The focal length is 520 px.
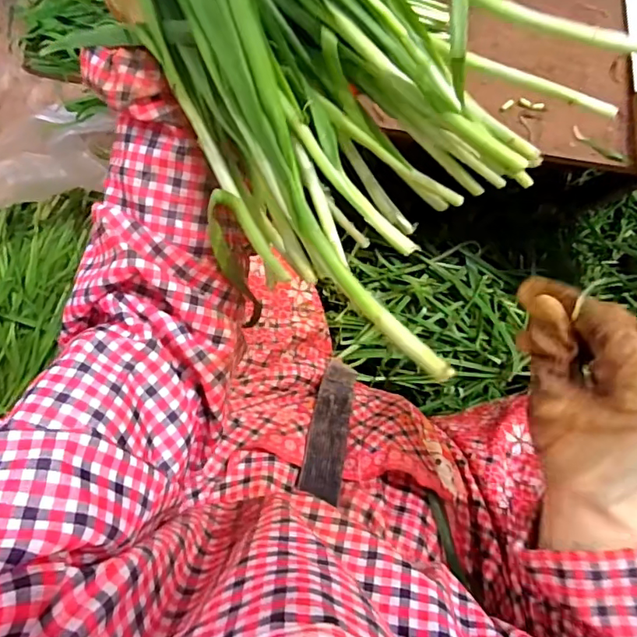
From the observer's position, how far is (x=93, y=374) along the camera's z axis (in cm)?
23.9

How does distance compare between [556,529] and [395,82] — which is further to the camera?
[556,529]

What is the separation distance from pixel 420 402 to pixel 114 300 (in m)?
0.598

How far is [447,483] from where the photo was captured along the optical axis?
1.451 feet

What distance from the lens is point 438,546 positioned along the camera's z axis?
39.4cm

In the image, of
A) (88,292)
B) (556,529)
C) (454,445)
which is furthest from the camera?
(454,445)

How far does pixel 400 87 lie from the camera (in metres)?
0.221

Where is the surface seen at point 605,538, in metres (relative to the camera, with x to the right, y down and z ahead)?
(0.151, 0.115, 0.293)

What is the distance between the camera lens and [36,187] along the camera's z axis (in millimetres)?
677

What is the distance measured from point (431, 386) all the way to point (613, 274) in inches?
12.75

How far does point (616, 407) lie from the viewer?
0.878 ft

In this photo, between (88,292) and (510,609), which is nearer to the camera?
(88,292)

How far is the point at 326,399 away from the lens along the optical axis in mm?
463

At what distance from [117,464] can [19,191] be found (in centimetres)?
58.7

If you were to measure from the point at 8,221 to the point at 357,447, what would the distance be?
0.678 m

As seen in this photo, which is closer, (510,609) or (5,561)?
(5,561)

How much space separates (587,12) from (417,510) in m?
0.523

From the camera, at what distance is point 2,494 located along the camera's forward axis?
18.0cm

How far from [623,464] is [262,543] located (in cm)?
18.7

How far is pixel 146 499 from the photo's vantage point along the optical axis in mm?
230

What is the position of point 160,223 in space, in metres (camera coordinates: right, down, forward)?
(-0.089, -0.053, 0.278)

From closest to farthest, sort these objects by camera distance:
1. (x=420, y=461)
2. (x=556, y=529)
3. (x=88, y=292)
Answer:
(x=88, y=292) → (x=556, y=529) → (x=420, y=461)

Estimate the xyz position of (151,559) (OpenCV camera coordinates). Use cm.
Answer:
(-7.2, 10.2, 22.2)
